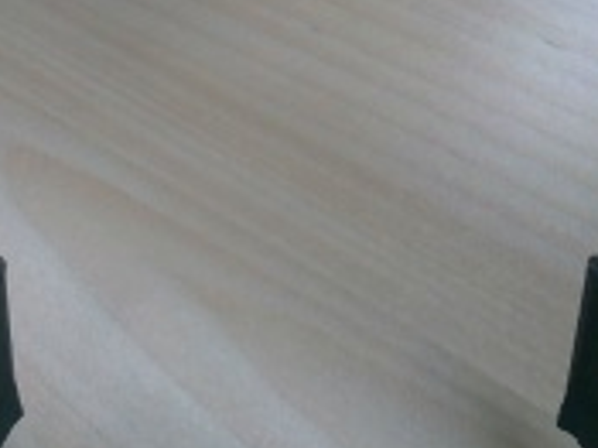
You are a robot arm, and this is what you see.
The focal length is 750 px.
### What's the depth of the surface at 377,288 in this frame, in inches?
About 5.1 in

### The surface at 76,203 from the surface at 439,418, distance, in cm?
About 7.4 cm

